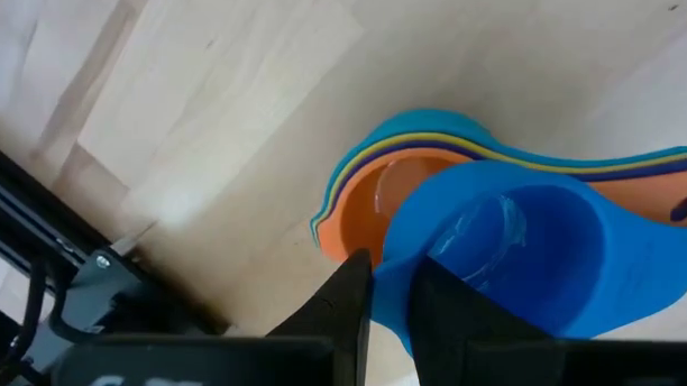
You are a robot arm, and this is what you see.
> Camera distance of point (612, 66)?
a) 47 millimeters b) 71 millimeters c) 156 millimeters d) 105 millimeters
c)
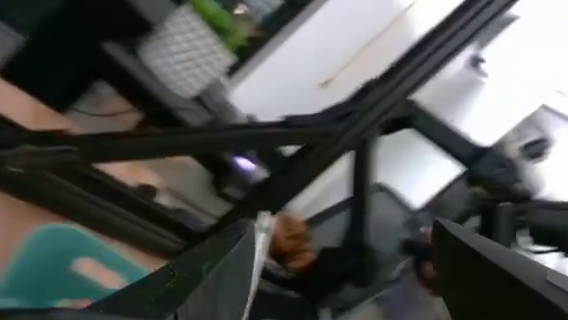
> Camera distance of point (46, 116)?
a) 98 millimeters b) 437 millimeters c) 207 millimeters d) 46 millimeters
b)
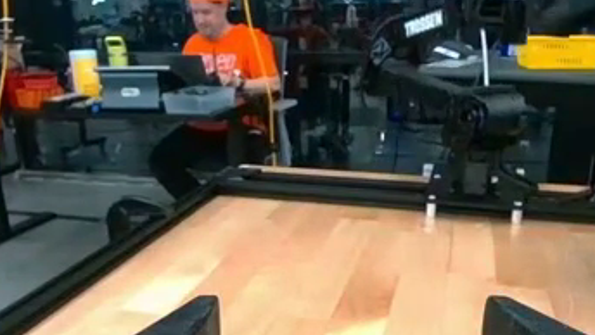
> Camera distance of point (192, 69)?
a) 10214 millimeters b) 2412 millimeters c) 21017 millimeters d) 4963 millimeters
b)
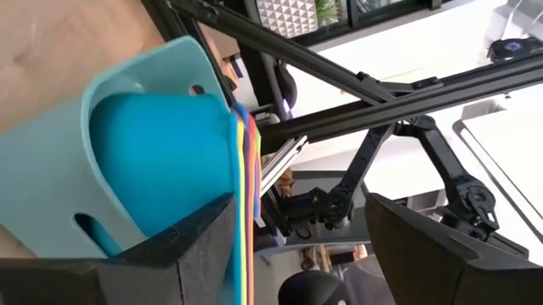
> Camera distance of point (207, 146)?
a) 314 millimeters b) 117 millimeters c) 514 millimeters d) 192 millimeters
b)
